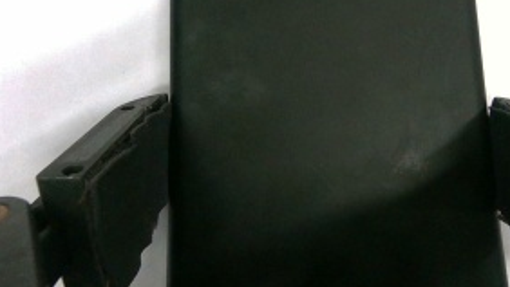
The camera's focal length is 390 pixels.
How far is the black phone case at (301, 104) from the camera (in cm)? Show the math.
True size ≈ 7.4 cm
Opposite edges: (172, 104), (485, 104)
Size in the image = 485 − 172 = 313 px
Depth = focal length × true size / size in the image = 390 × 7.4 / 313 = 9.2 cm
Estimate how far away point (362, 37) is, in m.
0.096
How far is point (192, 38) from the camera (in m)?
0.095
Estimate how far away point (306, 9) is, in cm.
9.7
